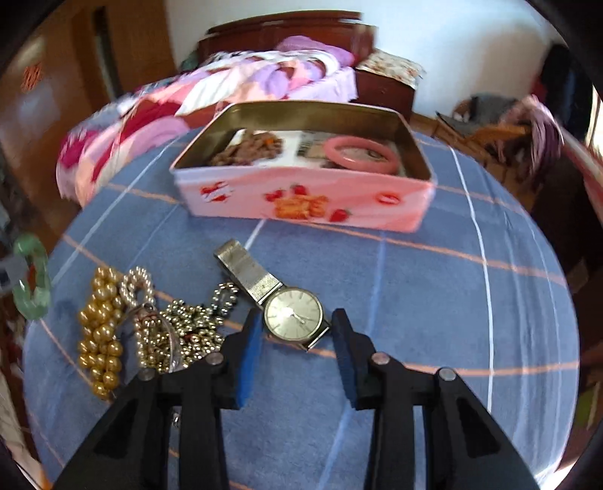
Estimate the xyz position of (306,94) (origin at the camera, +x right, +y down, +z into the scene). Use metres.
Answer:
(0.061, -0.788, 0.915)

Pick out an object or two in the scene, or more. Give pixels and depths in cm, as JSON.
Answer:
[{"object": "watch", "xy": [293, 314], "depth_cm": 11.1}]

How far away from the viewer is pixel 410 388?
0.193 feet

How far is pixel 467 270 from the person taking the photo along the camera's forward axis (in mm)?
134

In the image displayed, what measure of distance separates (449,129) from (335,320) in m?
1.147

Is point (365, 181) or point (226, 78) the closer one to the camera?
point (365, 181)

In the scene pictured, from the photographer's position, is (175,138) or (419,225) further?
(175,138)

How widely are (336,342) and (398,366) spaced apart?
0.117 feet

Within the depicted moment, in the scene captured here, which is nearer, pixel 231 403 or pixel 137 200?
pixel 231 403

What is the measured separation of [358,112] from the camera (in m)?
0.215

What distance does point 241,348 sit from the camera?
8.3 centimetres

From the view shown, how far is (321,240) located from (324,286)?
0.116ft

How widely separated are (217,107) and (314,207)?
569 millimetres

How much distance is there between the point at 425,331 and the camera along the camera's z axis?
115 millimetres

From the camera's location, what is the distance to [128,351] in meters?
0.112

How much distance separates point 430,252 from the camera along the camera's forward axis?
147 mm

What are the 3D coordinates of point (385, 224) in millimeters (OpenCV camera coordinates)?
(66, -24, 156)

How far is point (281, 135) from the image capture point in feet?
0.804
